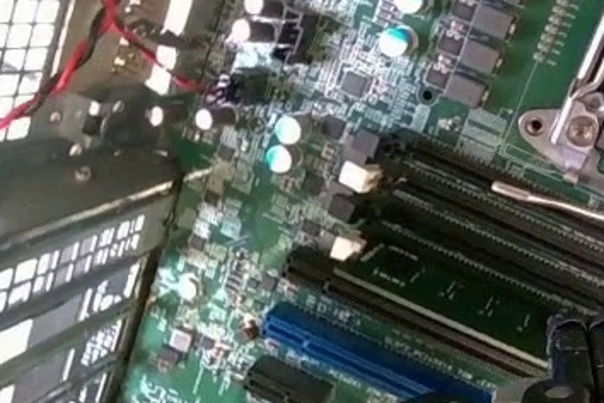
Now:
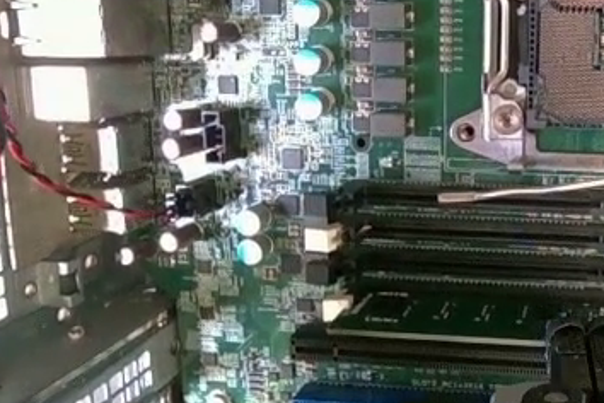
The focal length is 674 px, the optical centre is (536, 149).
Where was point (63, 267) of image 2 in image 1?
[95, 107]
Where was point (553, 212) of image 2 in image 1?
[587, 234]
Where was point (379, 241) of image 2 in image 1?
[408, 196]
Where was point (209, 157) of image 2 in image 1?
[275, 53]
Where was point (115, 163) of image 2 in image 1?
[182, 23]
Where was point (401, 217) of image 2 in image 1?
[438, 182]
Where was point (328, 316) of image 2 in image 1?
[338, 254]
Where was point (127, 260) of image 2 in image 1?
[156, 120]
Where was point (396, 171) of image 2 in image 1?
[451, 136]
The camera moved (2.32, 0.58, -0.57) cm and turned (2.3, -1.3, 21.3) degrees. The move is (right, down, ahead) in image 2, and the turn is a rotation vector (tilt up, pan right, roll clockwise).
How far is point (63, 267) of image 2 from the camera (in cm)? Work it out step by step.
Match in image 1: (95, 107)
Lens distortion: too large to triangulate
Estimated depth ≈ 18.7 cm
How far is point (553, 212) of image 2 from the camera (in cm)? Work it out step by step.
Match in image 1: (587, 234)
Lens distortion: small
With the camera's turn undone = (587, 234) rotated by (-2.3, 1.3, -21.3) degrees = (635, 234)
Disparity in x = 635 − 553 = 82 px
Pixels from centre = 635 − 536 = 99 px
Depth = (focal length × move right − pixels from centre × move ahead) ÷ disparity = (674 × 2.32 − 99 × (-0.57)) ÷ 82 = (1563.68 − (-56.43)) ÷ 82 = 1620.11 ÷ 82 = 19.8 cm
